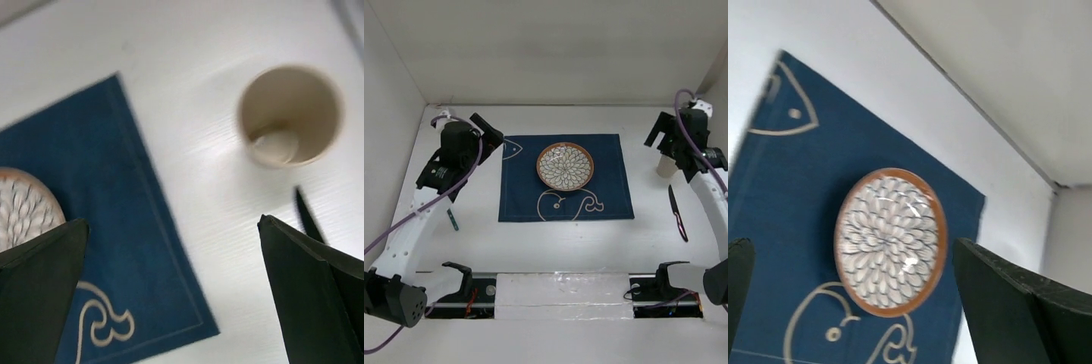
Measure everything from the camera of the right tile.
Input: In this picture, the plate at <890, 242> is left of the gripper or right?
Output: Right, as far as I can tell.
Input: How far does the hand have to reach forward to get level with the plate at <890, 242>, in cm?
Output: Roughly 18.9 cm ahead of the tips.
